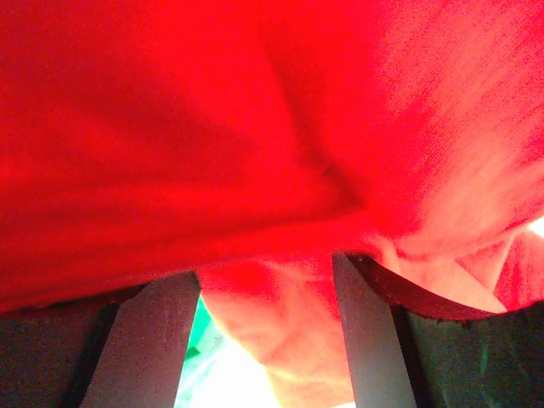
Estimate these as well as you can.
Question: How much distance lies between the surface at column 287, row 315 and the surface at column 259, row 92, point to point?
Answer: It comes to 10.8 cm.

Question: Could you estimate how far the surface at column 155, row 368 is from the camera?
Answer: That's 9.2 cm.

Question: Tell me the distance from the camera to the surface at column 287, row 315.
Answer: I'd say 15.8 cm.

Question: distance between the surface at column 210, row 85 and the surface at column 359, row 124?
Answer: About 4.5 cm.

